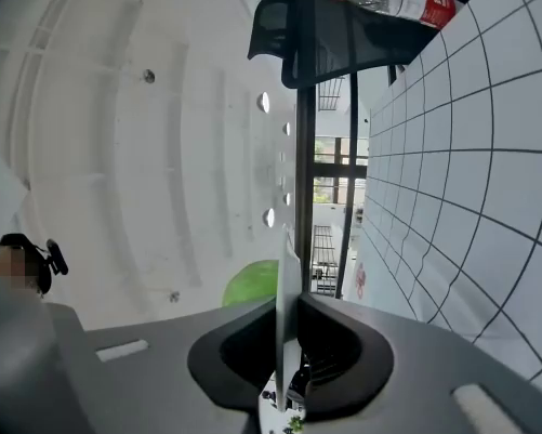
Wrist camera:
dist the surface at (x=307, y=139) to the surface at (x=306, y=134) ... 18 mm.
point-to-point distance the surface at (x=309, y=215)–the surface at (x=431, y=172) ... 528 mm.
Euclidean the surface at (x=304, y=139)–the surface at (x=345, y=175) ... 224 mm.
the surface at (x=307, y=139) or the surface at (x=431, y=172) farther away ... The surface at (x=307, y=139).
depth reading for the surface at (x=304, y=139) ... 605 mm.
farther item, the surface at (x=309, y=215) vs the surface at (x=306, y=134) ... The surface at (x=309, y=215).
